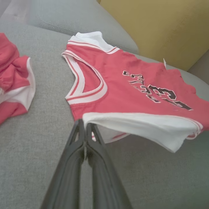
Prompt: Which of point (6,164) and point (194,166) is at the front, depth-wise?
Response: Point (6,164).

Prompt: Could you tell me how far apart the yellow cushion at (165,29) and point (23,187) really are? (Unit: cm)
Response: 82.9 centimeters.

Prompt: Depth reading at the yellow cushion at (165,29)? (Unit: cm)
Response: 72.6 centimeters.

Prompt: what is distance of point (130,149) to the camera
(Unit: cm)
Response: 23.3 centimeters.

Prompt: Which one is deeper in the image, point (146,93) or point (45,152)?
Response: Point (146,93).

Prompt: Find the distance between point (23,187) and the camera. (Unit: cm)
Response: 14.1 centimeters.

